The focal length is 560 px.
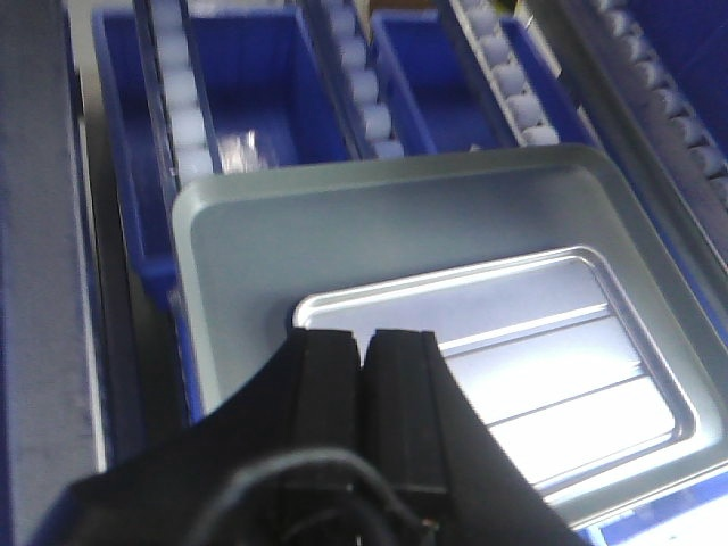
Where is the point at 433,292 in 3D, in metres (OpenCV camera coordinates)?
(0.054, 0.029, 0.365)

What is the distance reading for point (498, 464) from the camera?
74mm

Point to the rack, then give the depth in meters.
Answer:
(245, 85), 1.078 meters

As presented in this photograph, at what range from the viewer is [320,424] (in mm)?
78

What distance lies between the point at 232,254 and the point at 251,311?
1.53 inches

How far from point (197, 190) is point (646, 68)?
45.1 centimetres

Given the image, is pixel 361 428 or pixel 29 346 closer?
pixel 361 428

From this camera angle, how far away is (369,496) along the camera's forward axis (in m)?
0.069

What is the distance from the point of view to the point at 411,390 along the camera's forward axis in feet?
0.292

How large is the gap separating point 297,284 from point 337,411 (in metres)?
0.260

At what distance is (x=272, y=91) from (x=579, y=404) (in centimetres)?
90.5

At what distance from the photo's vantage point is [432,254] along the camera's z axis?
0.382m

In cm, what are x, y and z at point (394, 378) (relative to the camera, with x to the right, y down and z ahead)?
(0.7, 2.1, 9.2)

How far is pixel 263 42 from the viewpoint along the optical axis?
1.017 metres

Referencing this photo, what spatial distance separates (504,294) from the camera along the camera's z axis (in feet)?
1.247

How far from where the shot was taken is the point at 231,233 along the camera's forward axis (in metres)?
0.346

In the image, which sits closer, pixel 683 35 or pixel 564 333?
pixel 564 333

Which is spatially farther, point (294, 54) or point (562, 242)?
point (294, 54)
